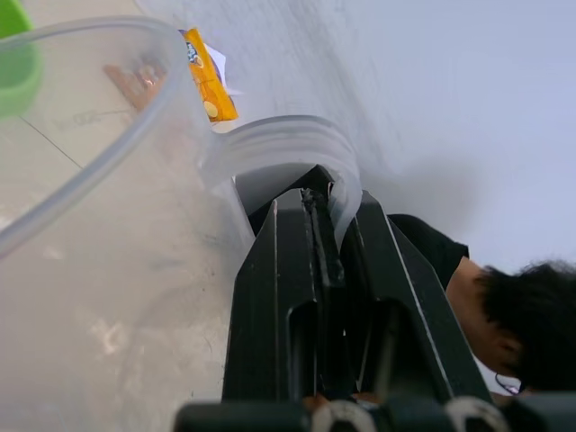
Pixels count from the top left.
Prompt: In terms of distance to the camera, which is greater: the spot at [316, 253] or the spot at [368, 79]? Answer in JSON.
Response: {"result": "spot at [368, 79]"}

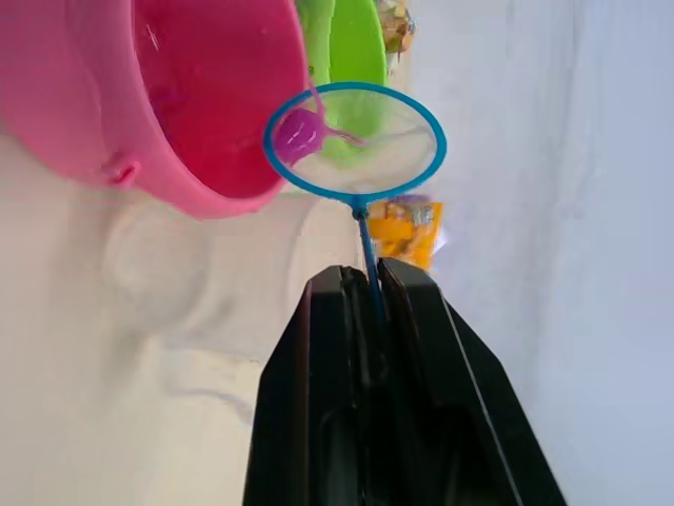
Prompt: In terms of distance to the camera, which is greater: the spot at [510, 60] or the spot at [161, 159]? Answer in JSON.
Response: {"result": "spot at [510, 60]"}

